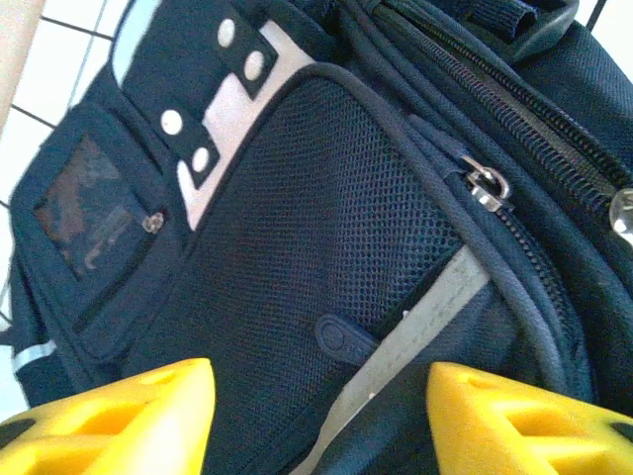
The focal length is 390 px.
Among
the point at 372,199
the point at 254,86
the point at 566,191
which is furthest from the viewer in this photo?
the point at 254,86

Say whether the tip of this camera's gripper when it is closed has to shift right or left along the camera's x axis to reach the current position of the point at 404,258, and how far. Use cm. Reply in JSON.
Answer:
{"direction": "right", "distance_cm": 2.3}

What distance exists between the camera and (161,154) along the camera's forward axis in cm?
23.5

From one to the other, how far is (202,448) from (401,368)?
0.053m

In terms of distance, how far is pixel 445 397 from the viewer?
8.6 cm

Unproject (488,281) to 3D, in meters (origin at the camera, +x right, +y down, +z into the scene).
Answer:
(0.039, 0.009, 0.088)

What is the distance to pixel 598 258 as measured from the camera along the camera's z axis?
8.5 cm

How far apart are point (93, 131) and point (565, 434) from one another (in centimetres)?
31.0

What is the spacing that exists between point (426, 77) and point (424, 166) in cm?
3.7

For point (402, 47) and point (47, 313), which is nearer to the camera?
point (402, 47)

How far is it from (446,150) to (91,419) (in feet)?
0.331

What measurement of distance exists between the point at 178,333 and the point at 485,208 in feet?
0.558

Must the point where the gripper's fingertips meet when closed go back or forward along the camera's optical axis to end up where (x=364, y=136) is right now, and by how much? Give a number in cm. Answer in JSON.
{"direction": "forward", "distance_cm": 2.5}

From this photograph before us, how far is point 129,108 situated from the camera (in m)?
0.252

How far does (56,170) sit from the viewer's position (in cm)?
29.4

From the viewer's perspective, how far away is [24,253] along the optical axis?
300 millimetres

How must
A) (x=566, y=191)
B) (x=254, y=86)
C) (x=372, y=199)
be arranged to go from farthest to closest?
1. (x=254, y=86)
2. (x=372, y=199)
3. (x=566, y=191)

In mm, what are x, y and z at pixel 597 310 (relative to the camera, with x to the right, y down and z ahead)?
(62, 15, 85)

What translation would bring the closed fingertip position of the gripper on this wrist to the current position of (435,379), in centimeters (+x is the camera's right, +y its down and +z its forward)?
(2.8, 0.0, 0.1)

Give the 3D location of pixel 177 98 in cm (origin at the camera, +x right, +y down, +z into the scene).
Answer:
(-8.0, -8.3, 22.8)

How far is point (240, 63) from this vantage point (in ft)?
0.656

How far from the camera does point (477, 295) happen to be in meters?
0.090

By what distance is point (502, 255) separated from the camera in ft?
0.294

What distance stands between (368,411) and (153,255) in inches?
6.84

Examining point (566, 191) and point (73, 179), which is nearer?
point (566, 191)

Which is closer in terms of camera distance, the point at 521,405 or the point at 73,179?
the point at 521,405

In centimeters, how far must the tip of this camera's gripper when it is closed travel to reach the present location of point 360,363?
2.5
